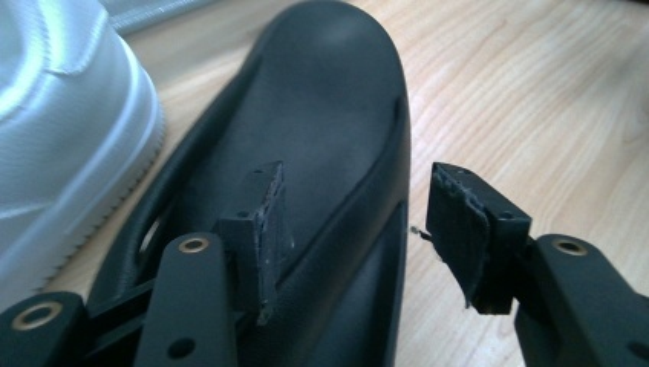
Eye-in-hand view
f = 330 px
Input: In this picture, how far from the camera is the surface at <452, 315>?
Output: 6.6 in
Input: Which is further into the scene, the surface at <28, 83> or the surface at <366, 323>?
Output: the surface at <366, 323>
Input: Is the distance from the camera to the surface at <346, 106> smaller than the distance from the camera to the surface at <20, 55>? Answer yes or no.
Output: no
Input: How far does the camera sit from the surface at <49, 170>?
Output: 4.2 in
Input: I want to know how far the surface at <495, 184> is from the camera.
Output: 8.1 in
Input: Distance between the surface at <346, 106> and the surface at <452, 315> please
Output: 4.9 in
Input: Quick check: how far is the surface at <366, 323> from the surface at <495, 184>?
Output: 4.9 in
